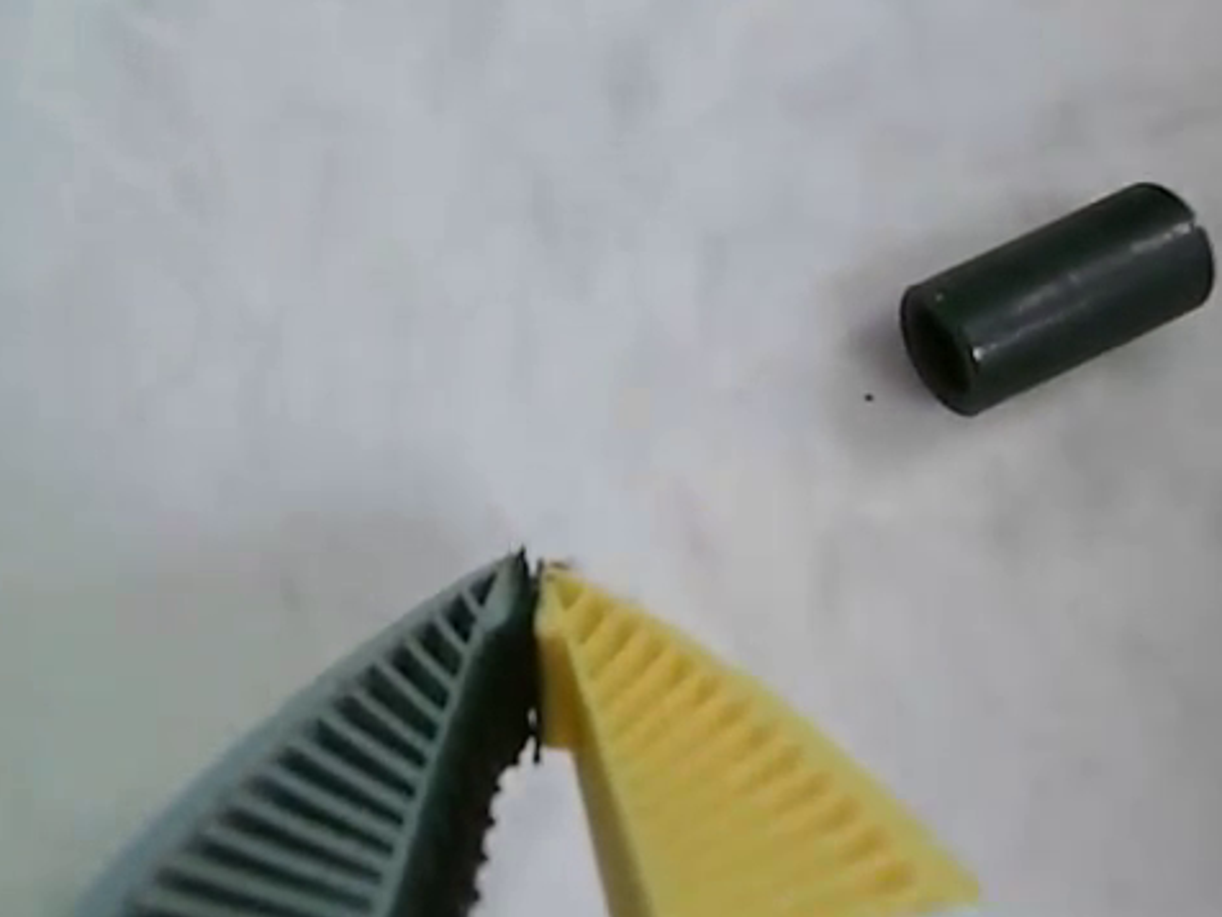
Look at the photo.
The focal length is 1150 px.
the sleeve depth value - 6 in.
